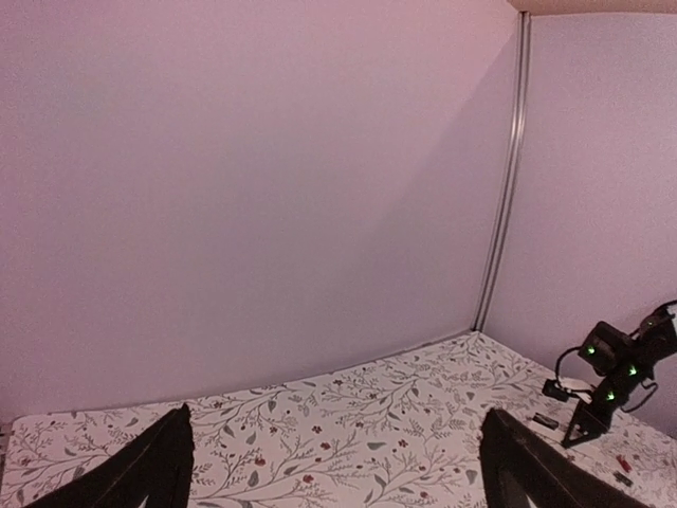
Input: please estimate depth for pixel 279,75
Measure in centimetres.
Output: 50.8
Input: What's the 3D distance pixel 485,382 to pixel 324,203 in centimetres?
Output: 51.5
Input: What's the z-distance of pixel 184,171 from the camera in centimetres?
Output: 47.3
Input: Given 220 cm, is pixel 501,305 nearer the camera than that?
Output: Yes.
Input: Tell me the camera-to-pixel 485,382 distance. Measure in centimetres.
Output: 71.0
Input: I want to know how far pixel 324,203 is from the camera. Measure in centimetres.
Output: 61.6
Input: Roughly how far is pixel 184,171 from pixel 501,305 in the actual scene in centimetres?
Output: 88.4
